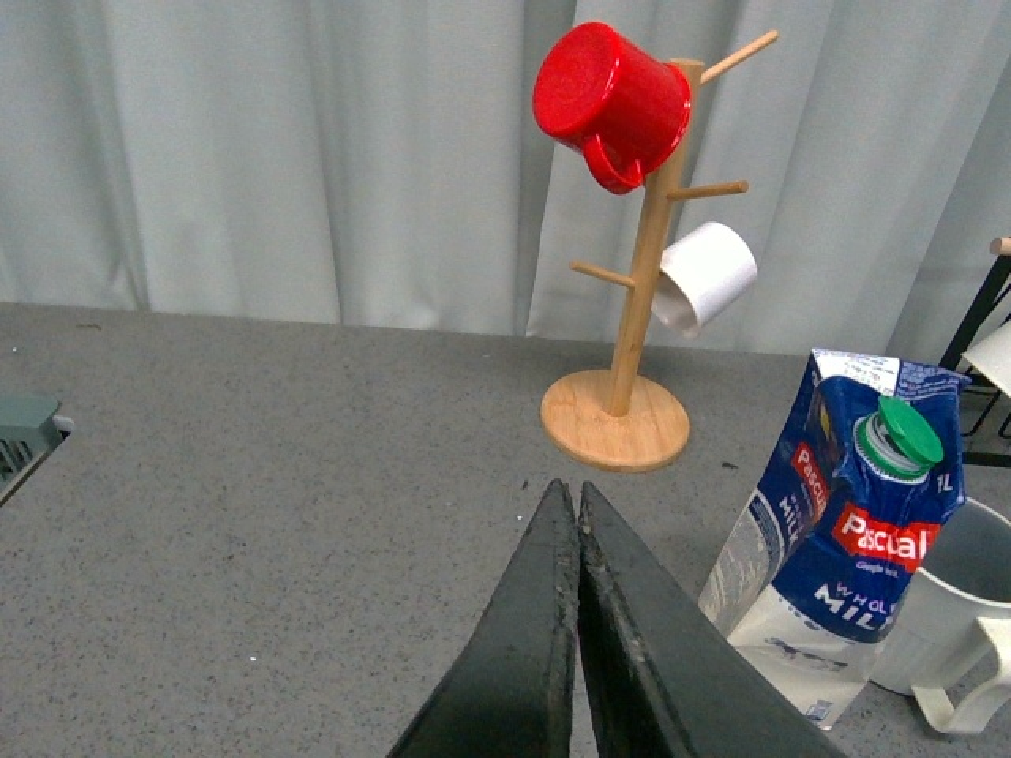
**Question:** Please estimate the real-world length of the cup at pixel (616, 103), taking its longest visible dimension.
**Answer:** Looks like 9.2 cm.

